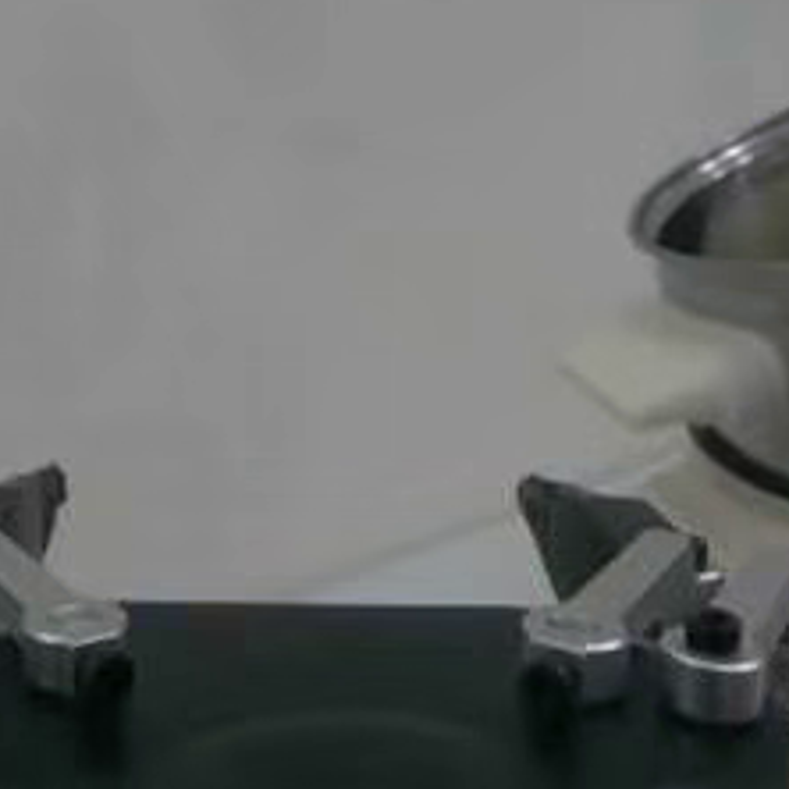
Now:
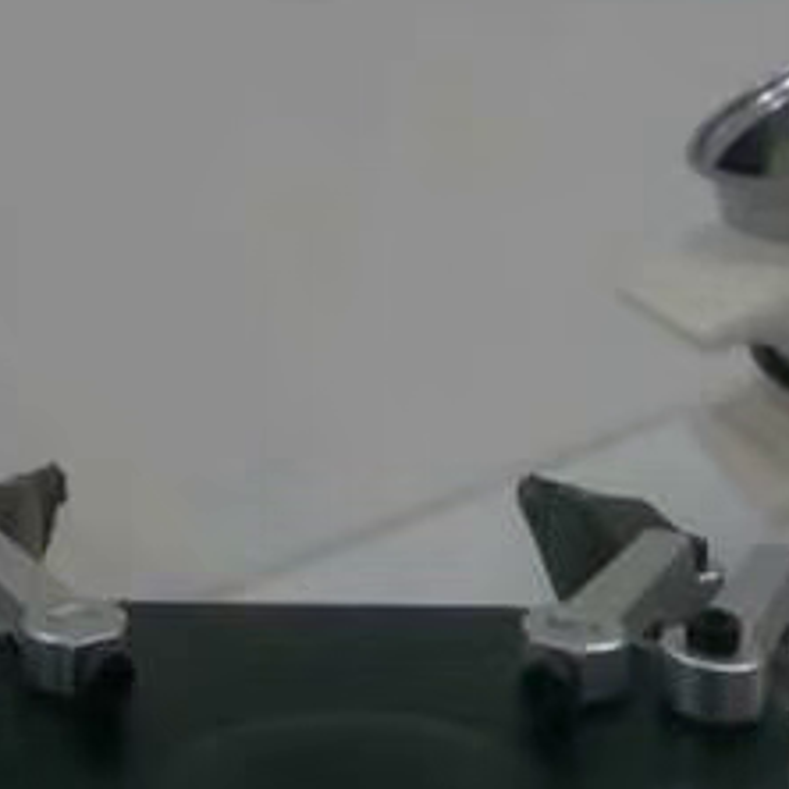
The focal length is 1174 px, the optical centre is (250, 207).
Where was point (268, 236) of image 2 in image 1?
[216, 282]
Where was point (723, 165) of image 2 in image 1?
[661, 238]
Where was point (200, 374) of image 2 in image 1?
[143, 419]
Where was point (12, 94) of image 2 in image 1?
out of view
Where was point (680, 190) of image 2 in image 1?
[628, 248]
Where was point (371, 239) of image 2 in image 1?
[319, 288]
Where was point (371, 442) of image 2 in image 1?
[314, 492]
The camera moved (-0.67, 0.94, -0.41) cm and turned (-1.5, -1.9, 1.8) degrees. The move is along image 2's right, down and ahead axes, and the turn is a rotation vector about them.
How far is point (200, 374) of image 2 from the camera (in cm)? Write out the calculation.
Same point in image 1: (143, 419)
Lens distortion: small
With the camera's turn undone = (143, 419) rotated by (1.5, 1.9, -1.8) degrees = (189, 390)
Disparity in y = 390 − 374 = 16 px
Pixels from centre = 390 − 207 = 183 px
Depth = (focal length × move down − pixels from centre × move ahead) ÷ disparity = (1174 × 0.94 − 183 × (-0.41)) ÷ 16 = (1103.56 − (-75.03)) ÷ 16 = 1178.59 ÷ 16 = 73.7 cm
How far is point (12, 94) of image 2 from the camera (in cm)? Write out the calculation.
Same point in image 1: out of view, so can't triangulate
Depth ≈ 71.0 cm
